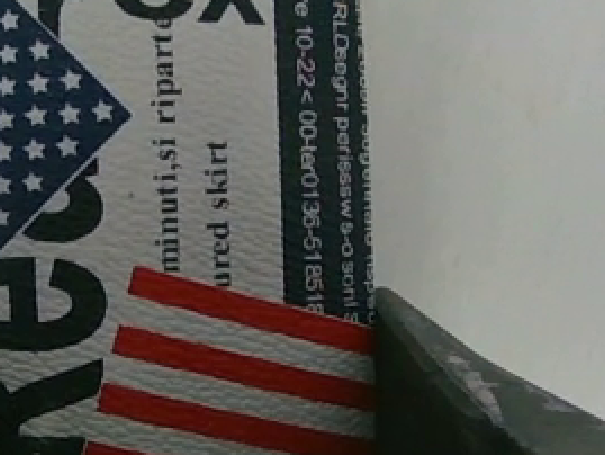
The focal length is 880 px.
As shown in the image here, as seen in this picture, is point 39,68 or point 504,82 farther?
point 504,82

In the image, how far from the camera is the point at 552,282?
0.157 metres

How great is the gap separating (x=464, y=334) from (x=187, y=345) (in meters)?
0.059

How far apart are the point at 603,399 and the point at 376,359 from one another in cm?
5.0

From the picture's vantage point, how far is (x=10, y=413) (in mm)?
111

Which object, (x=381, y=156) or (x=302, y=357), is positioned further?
(x=381, y=156)

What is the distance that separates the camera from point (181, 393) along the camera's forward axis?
0.375ft

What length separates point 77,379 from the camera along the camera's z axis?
0.112 m

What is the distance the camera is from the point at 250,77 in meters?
0.118

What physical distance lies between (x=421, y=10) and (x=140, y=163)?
0.063 metres

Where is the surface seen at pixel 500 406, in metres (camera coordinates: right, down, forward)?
(0.021, 0.019, 0.097)

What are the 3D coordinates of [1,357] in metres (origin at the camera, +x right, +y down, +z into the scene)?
(-0.039, 0.017, 0.111)

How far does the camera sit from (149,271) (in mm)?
113

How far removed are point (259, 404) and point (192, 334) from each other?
1.3 cm

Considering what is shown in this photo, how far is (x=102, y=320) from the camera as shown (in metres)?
0.112

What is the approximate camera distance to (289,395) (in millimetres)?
120

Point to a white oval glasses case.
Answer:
(151, 106)
